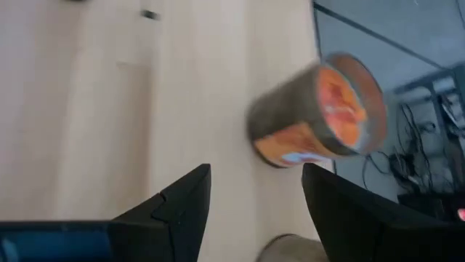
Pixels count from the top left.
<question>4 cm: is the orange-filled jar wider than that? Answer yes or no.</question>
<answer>Yes</answer>
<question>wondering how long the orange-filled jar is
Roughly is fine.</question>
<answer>11 cm</answer>
